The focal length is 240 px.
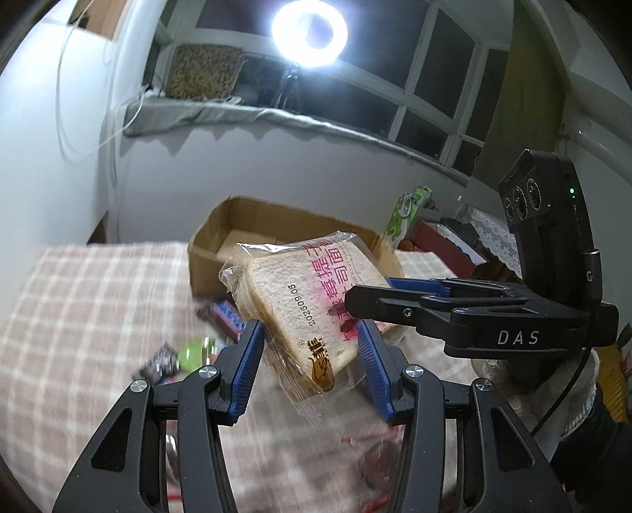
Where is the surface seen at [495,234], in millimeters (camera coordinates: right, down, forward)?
(978, -151, 1015)

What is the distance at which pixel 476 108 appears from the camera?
1.53 m

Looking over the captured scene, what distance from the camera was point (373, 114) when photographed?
1452mm

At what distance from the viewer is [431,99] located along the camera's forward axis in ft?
4.82

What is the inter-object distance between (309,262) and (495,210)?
1606 millimetres

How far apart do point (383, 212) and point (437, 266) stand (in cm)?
55.4

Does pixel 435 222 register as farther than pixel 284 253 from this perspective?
Yes

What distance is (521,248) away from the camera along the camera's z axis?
0.12 meters

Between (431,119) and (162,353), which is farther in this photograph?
(431,119)

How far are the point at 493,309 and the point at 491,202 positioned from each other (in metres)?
1.51

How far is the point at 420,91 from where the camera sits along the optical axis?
1.40 metres

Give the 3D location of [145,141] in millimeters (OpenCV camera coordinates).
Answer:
(-470, -341, 505)

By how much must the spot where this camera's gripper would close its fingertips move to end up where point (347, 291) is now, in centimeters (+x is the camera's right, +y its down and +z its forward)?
(2.0, -1.9, 0.4)

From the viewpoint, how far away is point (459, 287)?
15.5 centimetres

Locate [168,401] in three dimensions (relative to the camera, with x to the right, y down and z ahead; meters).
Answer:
(-0.047, 0.046, 0.060)

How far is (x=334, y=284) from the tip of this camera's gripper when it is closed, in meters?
0.03

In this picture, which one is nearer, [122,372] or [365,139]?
[122,372]

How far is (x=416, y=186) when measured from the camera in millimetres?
975

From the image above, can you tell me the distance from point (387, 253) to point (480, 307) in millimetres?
280

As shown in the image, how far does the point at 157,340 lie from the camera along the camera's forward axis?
20.0 centimetres

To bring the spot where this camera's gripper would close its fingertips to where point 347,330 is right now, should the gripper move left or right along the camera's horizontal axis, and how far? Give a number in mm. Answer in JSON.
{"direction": "right", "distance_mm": 19}

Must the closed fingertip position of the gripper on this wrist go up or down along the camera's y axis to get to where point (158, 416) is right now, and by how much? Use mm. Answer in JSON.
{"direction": "down", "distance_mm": 17}

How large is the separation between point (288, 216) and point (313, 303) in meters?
0.28

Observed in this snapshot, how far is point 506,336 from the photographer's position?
7.1 centimetres

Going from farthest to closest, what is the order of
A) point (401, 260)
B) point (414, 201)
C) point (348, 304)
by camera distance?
point (414, 201) > point (401, 260) > point (348, 304)

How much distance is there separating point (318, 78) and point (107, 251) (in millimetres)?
1476

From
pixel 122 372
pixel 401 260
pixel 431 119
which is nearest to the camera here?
pixel 122 372
